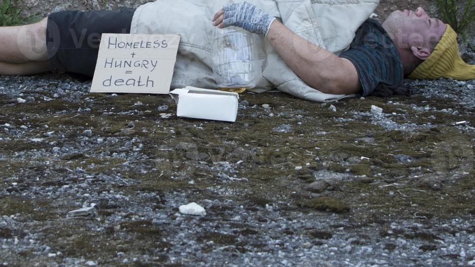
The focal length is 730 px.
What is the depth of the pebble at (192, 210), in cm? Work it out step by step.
Edge pixels: (178, 208), (205, 211)
True span ~ 8.2 cm
Span in pixels = sqrt((205 - 178)**2 + (211 - 208)**2) = 27 px
Depth = focal length * true span / span in pixels = 730 * 8.2 / 27 = 221.7 cm
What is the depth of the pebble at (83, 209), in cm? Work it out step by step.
Edge pixels: (67, 216), (95, 206)
True span ~ 8.9 cm
Span in pixels = sqrt((95 - 67)**2 + (216 - 206)**2) = 30 px
Depth = focal length * true span / span in pixels = 730 * 8.9 / 30 = 216.6 cm
